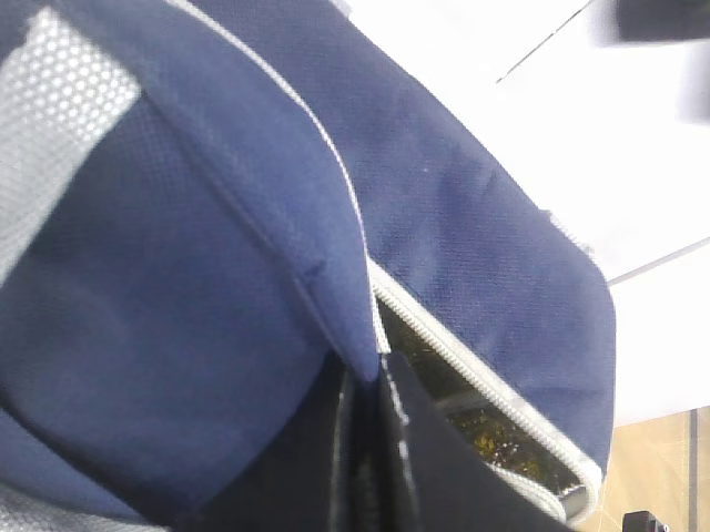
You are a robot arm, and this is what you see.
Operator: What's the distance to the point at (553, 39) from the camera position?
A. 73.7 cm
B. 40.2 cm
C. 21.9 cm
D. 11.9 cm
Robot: A.
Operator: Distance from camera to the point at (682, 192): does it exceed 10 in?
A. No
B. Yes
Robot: B.
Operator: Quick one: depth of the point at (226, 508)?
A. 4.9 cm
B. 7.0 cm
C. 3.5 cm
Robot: B.
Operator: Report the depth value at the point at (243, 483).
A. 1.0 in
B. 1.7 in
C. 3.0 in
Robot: C.
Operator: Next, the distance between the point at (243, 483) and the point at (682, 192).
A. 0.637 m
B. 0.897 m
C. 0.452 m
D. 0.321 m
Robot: B.
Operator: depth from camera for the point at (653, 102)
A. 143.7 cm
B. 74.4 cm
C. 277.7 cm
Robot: B.
